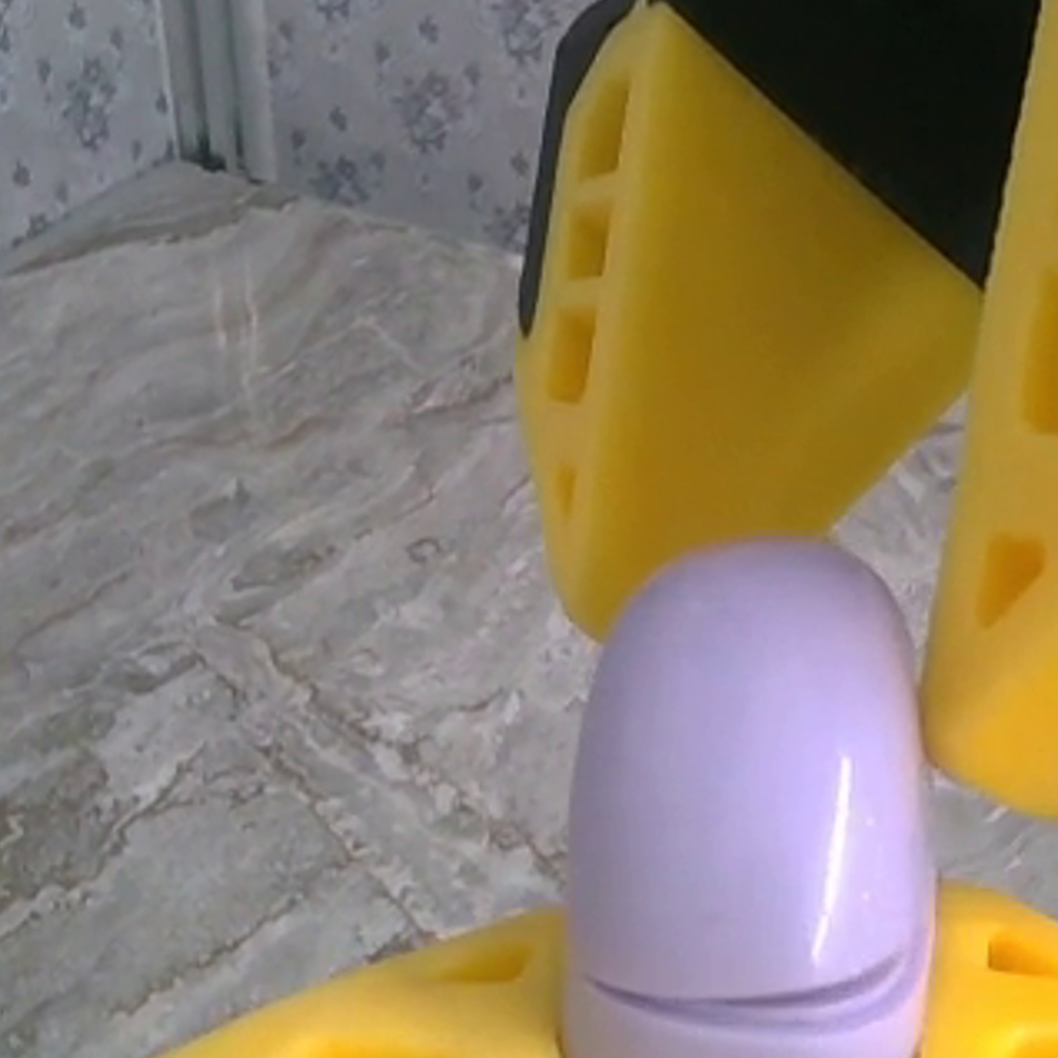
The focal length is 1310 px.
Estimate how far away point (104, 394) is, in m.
0.55
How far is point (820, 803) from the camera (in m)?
0.07
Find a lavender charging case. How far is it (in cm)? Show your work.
Pixel: (746, 790)
Opposite edges: (567, 913), (933, 913)
Size in the image = 933 - 567 = 366 px
Physical size ~ 1.9 cm
Depth = focal length * physical size / size in the image = 1310 * 1.9 / 366 = 6.8 cm
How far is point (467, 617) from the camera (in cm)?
46.9
